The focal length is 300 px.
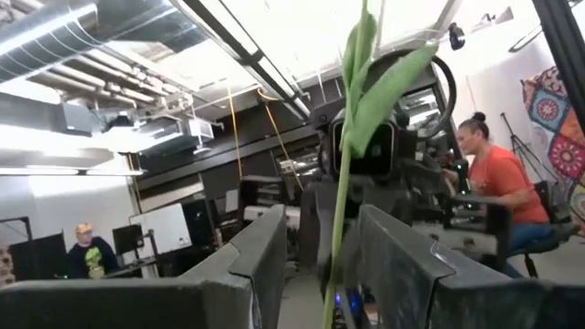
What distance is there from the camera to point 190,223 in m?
5.075

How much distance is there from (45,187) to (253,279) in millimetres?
4569

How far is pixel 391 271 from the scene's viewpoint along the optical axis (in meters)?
0.078

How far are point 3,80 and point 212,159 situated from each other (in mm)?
3006

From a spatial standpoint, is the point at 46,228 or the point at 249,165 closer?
the point at 46,228

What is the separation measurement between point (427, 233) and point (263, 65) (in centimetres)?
232.3

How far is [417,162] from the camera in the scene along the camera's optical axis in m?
0.211

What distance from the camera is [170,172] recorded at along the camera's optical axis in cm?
508.5

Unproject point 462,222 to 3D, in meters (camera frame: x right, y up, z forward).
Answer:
(0.110, -0.038, 0.191)

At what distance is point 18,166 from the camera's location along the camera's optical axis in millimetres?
3158

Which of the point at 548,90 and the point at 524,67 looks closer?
the point at 548,90

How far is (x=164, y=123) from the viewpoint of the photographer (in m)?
4.101

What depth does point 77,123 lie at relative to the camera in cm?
309.1

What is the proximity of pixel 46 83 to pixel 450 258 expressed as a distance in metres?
3.665

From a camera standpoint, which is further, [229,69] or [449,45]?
[449,45]

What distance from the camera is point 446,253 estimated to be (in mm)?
68

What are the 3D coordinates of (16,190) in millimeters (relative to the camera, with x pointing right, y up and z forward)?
(-3022, -282, 3250)
